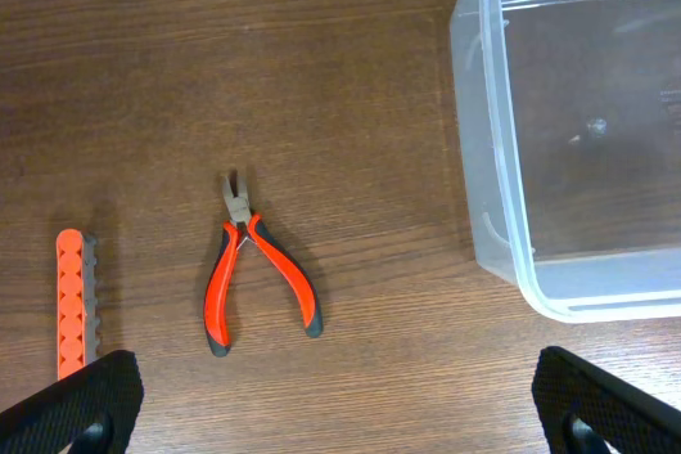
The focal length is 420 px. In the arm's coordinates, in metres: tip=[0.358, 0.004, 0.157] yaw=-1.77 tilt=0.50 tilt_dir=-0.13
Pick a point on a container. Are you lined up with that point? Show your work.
Container: pixel (603, 75)
Spot straight below the gripper: (349, 288)
Offset right in the picture ≈ 0.159 m
Offset up in the picture ≈ 0.135 m
Picture right, in the arm's axes = (cos(yaw), sin(yaw)) = (cos(-1.77), sin(-1.77)) = (-0.198, -0.980)
Picture up, in the arm's axes = (-sin(yaw), cos(yaw)) = (0.980, -0.198)
Move = offset right * picture right + offset up * picture up = 0.159 * (-0.198, -0.980) + 0.135 * (0.980, -0.198) = (0.101, -0.183) m
Goal = tip + move = (0.358, 0.004) + (0.101, -0.183) = (0.459, -0.179) m
Length of the move = sqrt(0.101^2 + (-0.183)^2) = 0.209 m
Lined up (within 0.02 m)? 0.209 >= 0.02, so no
